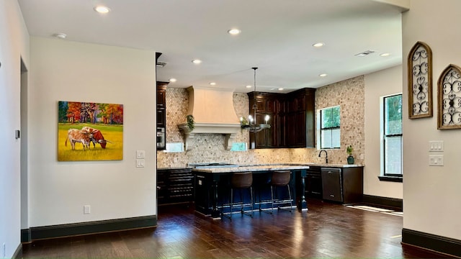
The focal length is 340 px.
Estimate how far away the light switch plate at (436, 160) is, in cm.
381.8
